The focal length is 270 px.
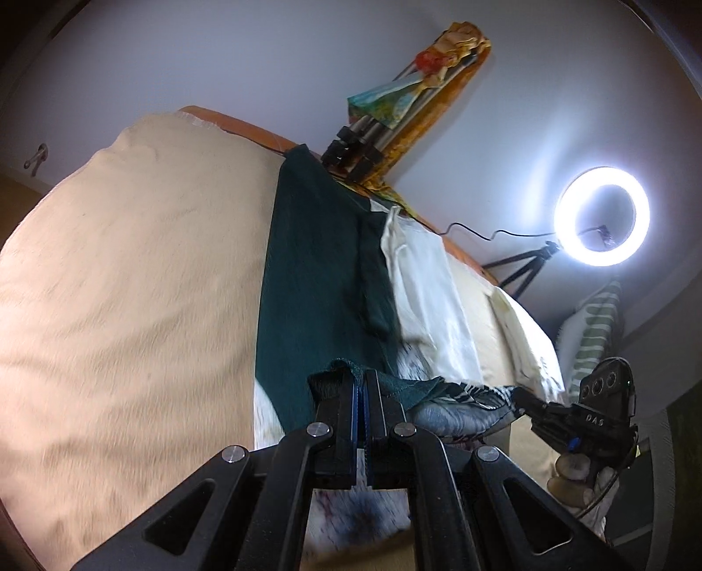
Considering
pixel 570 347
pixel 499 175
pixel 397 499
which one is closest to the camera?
pixel 397 499

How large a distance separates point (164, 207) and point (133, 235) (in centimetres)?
3.9

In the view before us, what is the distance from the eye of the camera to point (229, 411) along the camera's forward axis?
0.414ft

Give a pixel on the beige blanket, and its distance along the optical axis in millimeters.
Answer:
(131, 286), 122 millimeters

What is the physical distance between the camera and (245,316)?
0.542 ft

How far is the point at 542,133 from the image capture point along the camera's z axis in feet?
1.085

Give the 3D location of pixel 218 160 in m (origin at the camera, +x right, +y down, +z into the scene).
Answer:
(-0.142, -0.150, 0.230)

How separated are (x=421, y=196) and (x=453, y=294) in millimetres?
211

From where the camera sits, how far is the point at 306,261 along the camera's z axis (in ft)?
0.739

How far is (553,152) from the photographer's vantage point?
0.351 meters

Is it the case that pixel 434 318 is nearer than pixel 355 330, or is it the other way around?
pixel 355 330

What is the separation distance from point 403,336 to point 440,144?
0.348m

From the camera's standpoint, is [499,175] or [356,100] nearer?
[356,100]

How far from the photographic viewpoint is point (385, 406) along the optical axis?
91 millimetres

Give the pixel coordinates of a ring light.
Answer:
(601, 215)

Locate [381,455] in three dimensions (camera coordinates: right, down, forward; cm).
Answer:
(0.8, 4.6, 7.0)

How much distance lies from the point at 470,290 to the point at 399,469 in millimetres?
417

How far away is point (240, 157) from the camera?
25.4cm

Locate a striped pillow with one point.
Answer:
(592, 325)

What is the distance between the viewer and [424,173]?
0.432 metres
